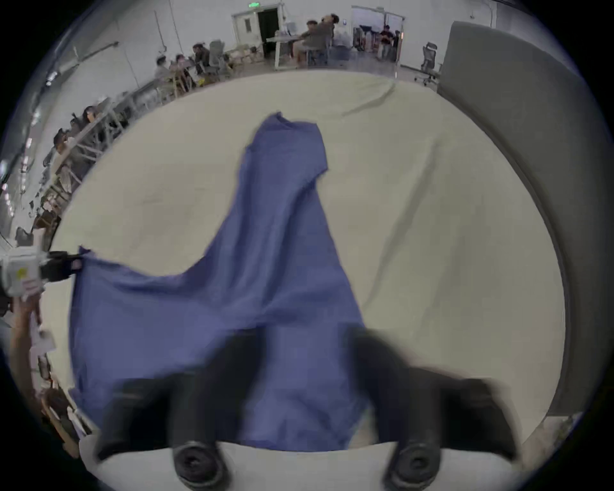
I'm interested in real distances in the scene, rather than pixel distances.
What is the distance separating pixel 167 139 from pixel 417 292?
63.9 centimetres

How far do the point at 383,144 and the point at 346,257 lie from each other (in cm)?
22.5

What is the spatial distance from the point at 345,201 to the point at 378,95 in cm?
48.1

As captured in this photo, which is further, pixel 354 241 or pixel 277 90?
pixel 277 90

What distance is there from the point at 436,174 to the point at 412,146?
7.5cm

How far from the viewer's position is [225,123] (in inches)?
13.34

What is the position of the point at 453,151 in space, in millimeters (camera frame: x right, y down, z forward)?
(308, -197, 266)

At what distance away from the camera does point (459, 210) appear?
0.20 meters

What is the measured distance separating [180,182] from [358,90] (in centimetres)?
55.8

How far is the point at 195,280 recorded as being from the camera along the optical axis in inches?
7.04

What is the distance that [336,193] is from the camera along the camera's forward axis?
0.21 m

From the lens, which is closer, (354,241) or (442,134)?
(354,241)

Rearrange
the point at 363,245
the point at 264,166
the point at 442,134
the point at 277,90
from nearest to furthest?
the point at 363,245
the point at 264,166
the point at 442,134
the point at 277,90

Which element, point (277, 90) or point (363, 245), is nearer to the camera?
point (363, 245)

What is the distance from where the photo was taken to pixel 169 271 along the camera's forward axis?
176 millimetres

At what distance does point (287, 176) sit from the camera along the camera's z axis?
0.23 m

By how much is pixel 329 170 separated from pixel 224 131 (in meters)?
0.27

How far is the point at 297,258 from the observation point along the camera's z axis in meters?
0.18

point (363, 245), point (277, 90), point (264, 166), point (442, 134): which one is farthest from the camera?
point (277, 90)

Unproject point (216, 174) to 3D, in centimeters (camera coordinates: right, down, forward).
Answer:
(-14.0, -11.0, 24.7)

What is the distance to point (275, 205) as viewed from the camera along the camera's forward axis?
0.21 metres

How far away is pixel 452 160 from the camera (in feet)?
0.82

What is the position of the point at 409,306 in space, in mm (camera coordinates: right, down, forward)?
(98, 58, 150)
